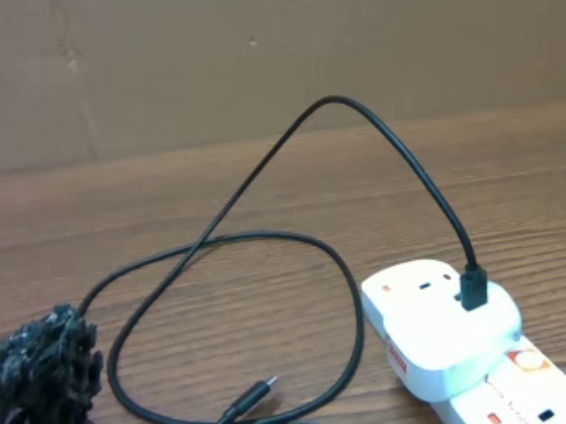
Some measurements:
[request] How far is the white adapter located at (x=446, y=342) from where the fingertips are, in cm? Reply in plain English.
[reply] Measured at the fingertips, my distance to the white adapter located at (x=446, y=342) is 18.4 cm.
